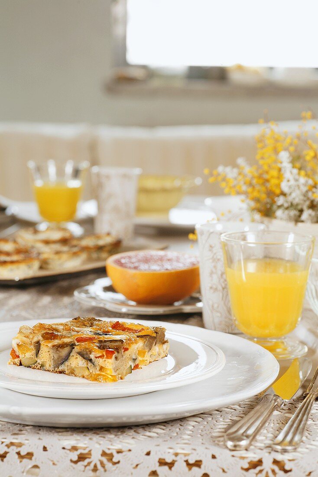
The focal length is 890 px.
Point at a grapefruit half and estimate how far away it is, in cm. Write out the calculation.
Position in the image: (153, 276)
Endpoints: (107, 272), (199, 277)
Size in the image = sqrt((199 - 107)**2 + (277 - 272)**2) = 92 px
Real size ~ 10.0 cm
Distance = focal length * real size / size in the image = 890 * 10.0 / 92 = 96.7 cm
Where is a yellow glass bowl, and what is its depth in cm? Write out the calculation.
Position in the image: (162, 192)
Endpoints: (137, 202), (200, 178)
Size in the image = sqrt((200 - 137)**2 + (202 - 178)**2) = 67 px
Real size ~ 11.6 cm
Distance = focal length * real size / size in the image = 890 * 11.6 / 67 = 154.1 cm
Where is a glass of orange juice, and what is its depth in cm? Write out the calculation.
Position in the image: (268, 285)
Endpoints: (261, 231), (278, 357)
Size in the image = sqrt((278 - 261)**2 + (357 - 231)**2) = 127 px
Real size ~ 11.9 cm
Distance = focal length * real size / size in the image = 890 * 11.9 / 127 = 83.4 cm
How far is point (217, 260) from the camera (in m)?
0.894
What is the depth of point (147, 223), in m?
1.405
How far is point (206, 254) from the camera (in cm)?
89.8
